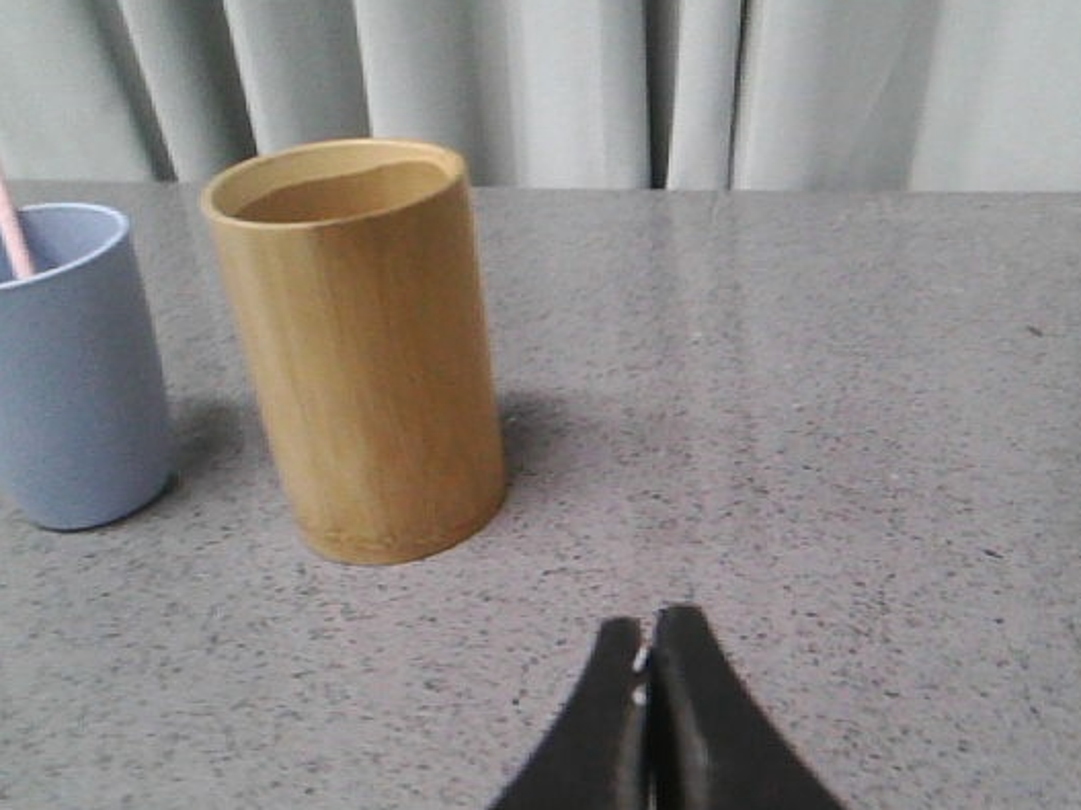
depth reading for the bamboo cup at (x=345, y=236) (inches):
11.5
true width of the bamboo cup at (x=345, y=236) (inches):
3.0
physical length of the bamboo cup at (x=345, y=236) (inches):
5.8
